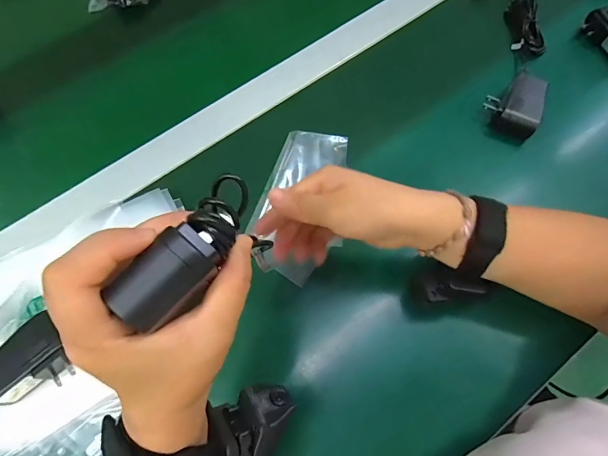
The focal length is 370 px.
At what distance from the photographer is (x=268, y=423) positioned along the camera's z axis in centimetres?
21.7

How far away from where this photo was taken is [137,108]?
0.57 m

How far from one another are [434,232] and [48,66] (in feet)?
1.76

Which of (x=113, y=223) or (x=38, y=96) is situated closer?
(x=113, y=223)

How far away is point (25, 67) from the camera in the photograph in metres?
0.49

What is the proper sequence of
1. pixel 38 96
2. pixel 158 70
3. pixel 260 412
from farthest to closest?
pixel 158 70 → pixel 38 96 → pixel 260 412

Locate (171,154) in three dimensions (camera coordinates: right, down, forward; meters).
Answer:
(-0.162, -0.091, 0.472)

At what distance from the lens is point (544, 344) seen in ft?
1.03

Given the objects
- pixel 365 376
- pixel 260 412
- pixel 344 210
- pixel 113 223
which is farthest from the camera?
pixel 113 223

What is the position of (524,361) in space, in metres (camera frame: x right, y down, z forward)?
(0.198, 0.119, 0.320)

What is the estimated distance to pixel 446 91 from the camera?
0.58 meters

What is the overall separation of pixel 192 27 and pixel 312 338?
0.48 m

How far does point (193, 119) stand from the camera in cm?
46.7

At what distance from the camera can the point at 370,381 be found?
35.9cm

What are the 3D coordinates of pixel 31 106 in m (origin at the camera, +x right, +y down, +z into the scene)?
(-0.349, -0.157, 0.502)

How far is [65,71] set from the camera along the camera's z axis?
1.702 ft

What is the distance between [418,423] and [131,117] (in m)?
0.55

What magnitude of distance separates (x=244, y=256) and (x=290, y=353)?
0.21 m

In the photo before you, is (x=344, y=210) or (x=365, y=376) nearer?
(x=344, y=210)

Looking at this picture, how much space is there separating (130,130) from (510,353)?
0.57 meters

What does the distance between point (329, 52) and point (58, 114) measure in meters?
0.37

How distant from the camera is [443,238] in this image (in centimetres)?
26.5
